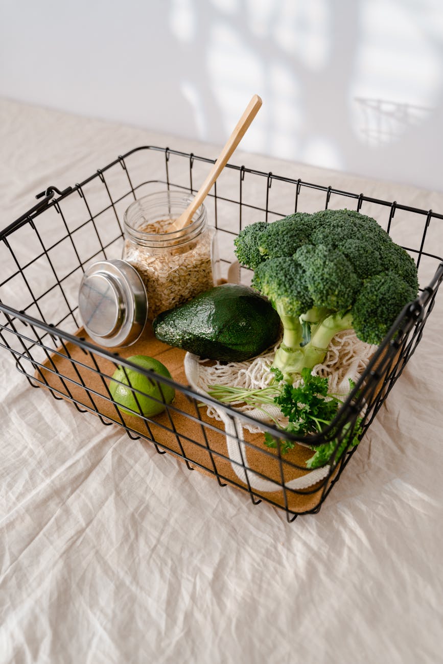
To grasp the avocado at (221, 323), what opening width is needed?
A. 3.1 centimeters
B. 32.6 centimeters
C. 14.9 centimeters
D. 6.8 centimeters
D.
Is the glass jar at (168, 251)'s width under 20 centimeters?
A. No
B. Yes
B.
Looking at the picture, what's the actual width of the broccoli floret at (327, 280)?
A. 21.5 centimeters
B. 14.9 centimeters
B.
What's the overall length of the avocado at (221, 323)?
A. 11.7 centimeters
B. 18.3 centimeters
A.
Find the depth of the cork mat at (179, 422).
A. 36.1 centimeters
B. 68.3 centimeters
B.
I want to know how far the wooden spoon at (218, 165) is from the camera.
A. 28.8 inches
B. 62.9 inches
A.
